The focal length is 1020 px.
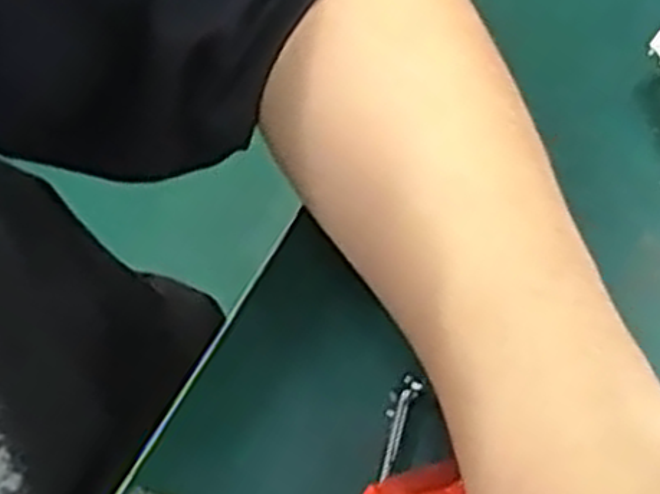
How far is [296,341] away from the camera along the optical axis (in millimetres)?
345

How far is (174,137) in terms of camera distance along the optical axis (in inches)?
14.40

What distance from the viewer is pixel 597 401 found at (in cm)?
22.2

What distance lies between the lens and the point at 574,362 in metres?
0.230

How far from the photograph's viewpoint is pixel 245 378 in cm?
34.2

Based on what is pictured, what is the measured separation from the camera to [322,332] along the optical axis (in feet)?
1.130

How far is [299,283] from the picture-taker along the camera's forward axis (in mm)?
351

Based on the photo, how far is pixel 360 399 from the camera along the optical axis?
1.094 ft

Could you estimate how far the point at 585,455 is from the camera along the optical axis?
21.3 centimetres
